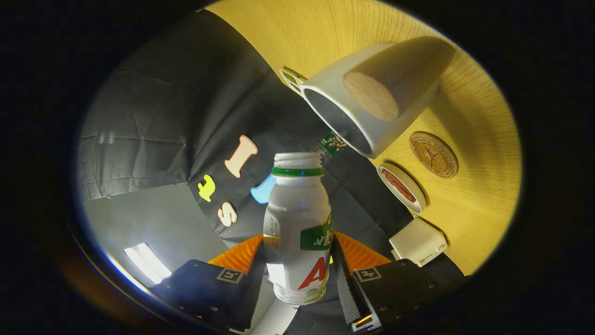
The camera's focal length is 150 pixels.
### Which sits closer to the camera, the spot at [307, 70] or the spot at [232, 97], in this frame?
spot at [307, 70]

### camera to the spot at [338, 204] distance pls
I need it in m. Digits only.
0.750

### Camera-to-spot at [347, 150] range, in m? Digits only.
0.727

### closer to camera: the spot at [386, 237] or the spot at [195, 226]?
spot at [386, 237]

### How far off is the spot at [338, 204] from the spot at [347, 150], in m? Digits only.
0.311

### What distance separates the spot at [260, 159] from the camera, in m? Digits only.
0.879

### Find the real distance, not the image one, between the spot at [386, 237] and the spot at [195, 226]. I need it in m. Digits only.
1.500

